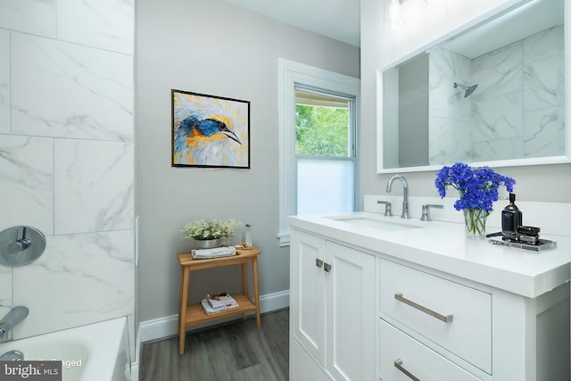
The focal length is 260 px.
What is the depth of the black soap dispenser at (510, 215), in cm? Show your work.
Edge pixels: (512, 192), (512, 232)
True size ≈ 12.5 cm
Size in pixels = 232 - 192 = 40 px
Depth = focal length · true size / size in pixels = 260 · 12.5 / 40 = 81.2 cm
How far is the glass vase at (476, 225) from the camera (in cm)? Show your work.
Edge pixels: (476, 209), (476, 238)
True size ≈ 9.6 cm
Size in pixels = 238 - 209 = 29 px
Depth = focal length · true size / size in pixels = 260 · 9.6 / 29 = 86.1 cm
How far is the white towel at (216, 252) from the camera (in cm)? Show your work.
Edge pixels: (191, 255), (236, 250)
True size ≈ 31.8 cm
Size in pixels = √((236 - 191)² + (255 - 250)²) = 45 px
Depth = focal length · true size / size in pixels = 260 · 31.8 / 45 = 183.7 cm
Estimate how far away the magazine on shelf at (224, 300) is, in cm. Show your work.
Edge pixels: (208, 304), (235, 300)
True size ≈ 20.3 cm
Size in pixels = √((235 - 208)² + (304 - 300)²) = 27 px
Depth = focal length · true size / size in pixels = 260 · 20.3 / 27 = 195.5 cm
